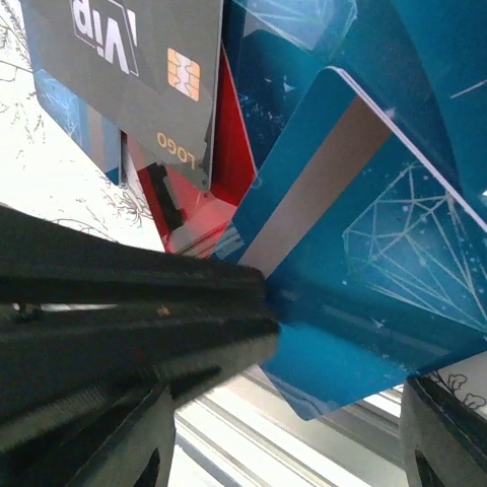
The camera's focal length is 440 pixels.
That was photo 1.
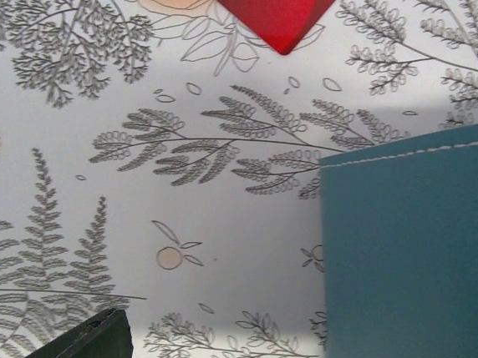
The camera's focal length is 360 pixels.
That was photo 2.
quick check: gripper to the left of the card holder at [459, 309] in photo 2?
yes
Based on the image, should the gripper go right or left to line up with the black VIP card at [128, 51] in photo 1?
left
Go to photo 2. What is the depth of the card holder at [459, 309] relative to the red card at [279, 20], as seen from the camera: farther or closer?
closer
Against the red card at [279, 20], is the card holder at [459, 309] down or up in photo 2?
down
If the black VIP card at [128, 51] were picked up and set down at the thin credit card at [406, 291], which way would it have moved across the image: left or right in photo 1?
right
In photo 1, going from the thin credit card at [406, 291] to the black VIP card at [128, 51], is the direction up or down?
up
